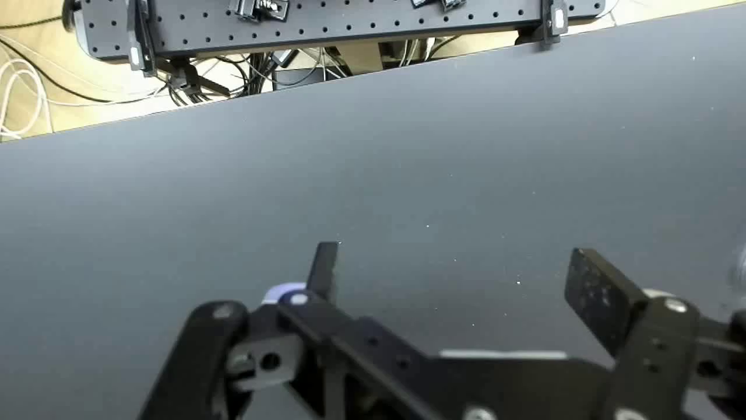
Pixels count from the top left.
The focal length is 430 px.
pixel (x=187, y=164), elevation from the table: 0.000 meters
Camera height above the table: 0.567 meters
